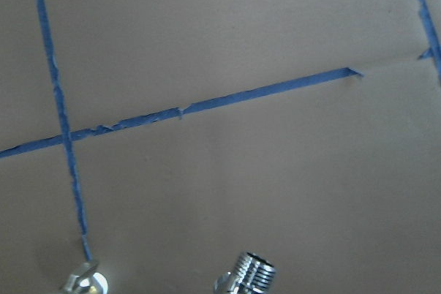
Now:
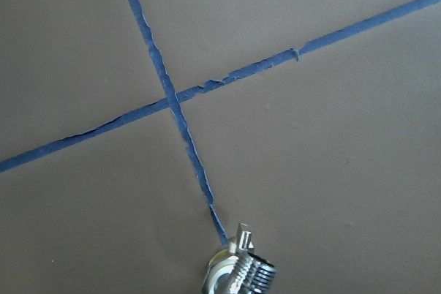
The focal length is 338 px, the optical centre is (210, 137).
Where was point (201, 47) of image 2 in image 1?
[99, 93]
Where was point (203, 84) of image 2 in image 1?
[95, 128]
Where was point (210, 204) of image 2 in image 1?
[83, 235]
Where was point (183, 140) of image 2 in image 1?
[70, 174]
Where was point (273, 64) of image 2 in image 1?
[158, 119]
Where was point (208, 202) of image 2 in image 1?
[81, 232]
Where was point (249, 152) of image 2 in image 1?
[124, 195]
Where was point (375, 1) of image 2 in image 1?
[260, 74]
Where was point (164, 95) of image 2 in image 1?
[60, 132]
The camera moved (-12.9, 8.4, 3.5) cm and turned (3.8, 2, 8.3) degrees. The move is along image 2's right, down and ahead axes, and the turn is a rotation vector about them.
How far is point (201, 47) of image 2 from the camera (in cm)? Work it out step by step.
Match in image 1: (99, 93)
Lens distortion: small
With the camera's turn undone = (99, 93) rotated by (-3.8, -2, -8.3) degrees = (83, 133)
Disparity in x = 83 − 201 = -118 px
Pixels from centre = 83 − 210 = -127 px
Depth = (focal length × move right − pixels from centre × move ahead) / disparity = (338 × (-12.9) − (-127) × 3.5) / (-118) = (-4360.2 − (-444.5)) / (-118) = -3915.7 / (-118) = 33.2 cm
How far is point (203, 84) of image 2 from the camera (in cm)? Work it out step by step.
Match in image 1: (95, 128)
Lens distortion: small
With the camera's turn undone = (95, 128) rotated by (-3.8, -2, -8.3) degrees = (83, 168)
Disparity in x = 83 − 203 = -120 px
Pixels from centre = 83 − 210 = -127 px
Depth = (focal length × move right − pixels from centre × move ahead) / disparity = (338 × (-12.9) − (-127) × 3.5) / (-120) = (-4360.2 − (-444.5)) / (-120) = -3915.7 / (-120) = 32.6 cm
